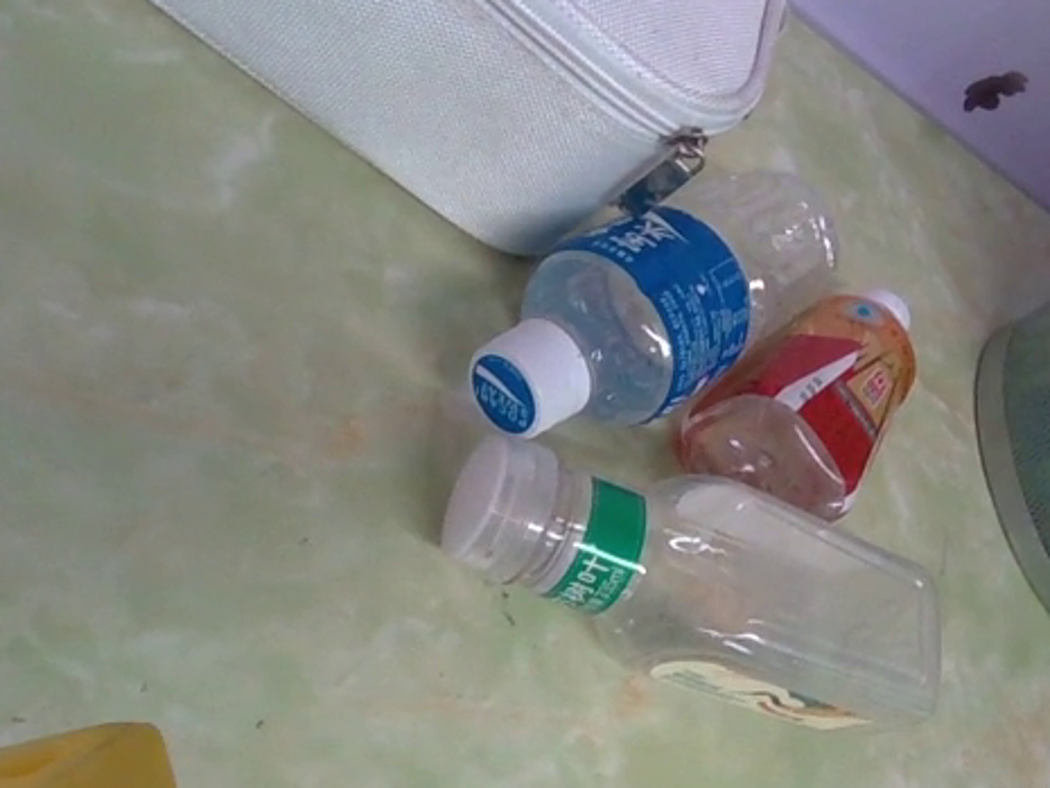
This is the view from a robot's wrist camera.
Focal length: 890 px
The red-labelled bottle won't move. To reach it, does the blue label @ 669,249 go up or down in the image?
down

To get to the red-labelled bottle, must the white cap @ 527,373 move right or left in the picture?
right

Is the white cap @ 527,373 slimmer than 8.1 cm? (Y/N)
Y

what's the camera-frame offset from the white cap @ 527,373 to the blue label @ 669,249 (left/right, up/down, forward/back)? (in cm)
right 4.1, then up 4.0, then forward 2.7

